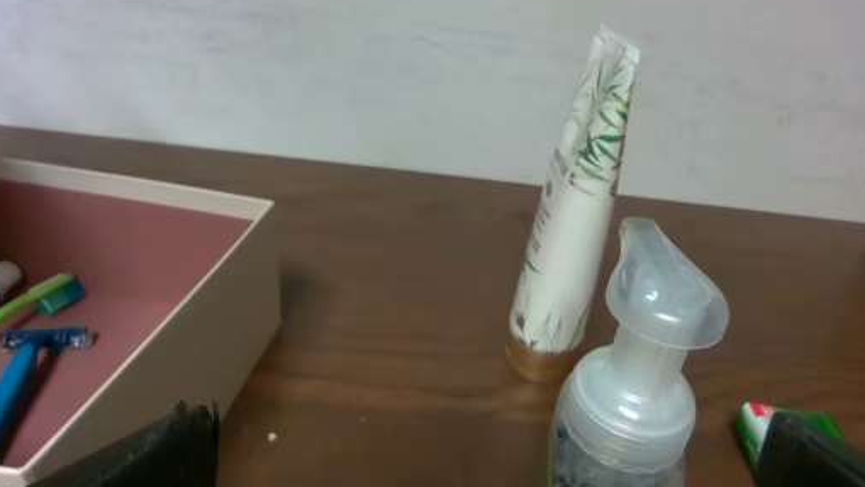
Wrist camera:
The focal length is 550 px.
Prompt: Which of the white leaf-printed tube or the bottle at (625, 406) sits with a smaller gap to the image's upper border? Answer in JSON.
Response: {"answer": "the white leaf-printed tube"}

Prompt: If a depth image from this camera shows near things brighter, would the white leaf-printed tube appear darker than the bottle at (625, 406)? Answer in JSON.
Response: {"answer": "yes"}

Prompt: For a person standing where the camera is and facing the same way, which hand, right or left, is nearer to the white leaf-printed tube? Answer in JSON.
Response: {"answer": "right"}

Prompt: To slide the white leaf-printed tube away from the centre of the photo, which side of it should you push on, left or right? Answer in JSON.
Response: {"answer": "left"}

